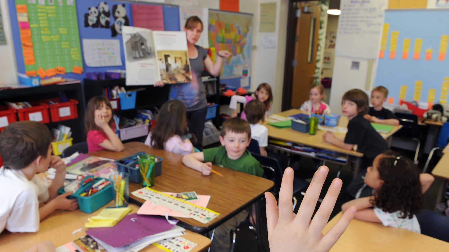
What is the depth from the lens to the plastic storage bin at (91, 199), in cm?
141.9
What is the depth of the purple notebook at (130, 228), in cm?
121.9
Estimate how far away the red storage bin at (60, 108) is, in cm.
304.7
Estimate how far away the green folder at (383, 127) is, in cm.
310.9
